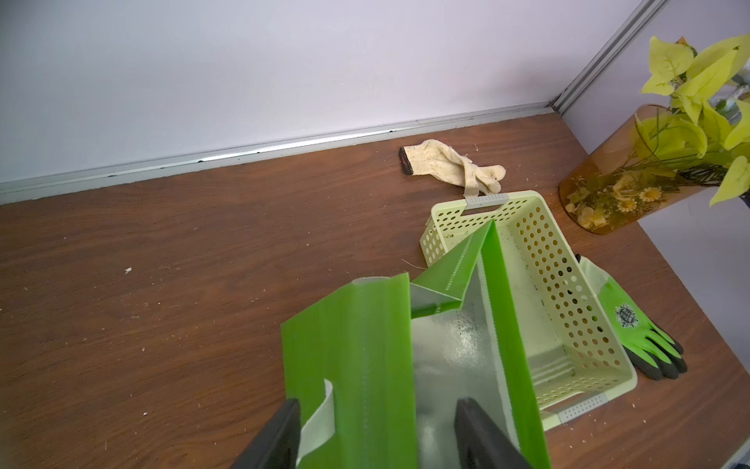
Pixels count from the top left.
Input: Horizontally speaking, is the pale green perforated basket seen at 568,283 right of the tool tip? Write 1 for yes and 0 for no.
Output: 1
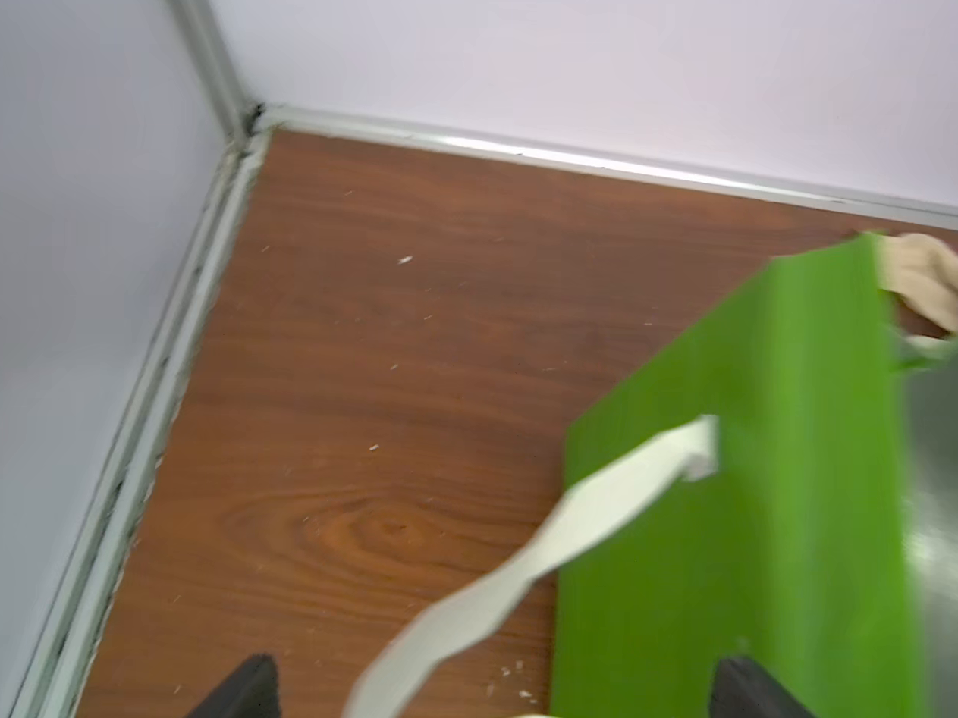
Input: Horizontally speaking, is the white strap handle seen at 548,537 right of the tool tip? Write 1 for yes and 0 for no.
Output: 1
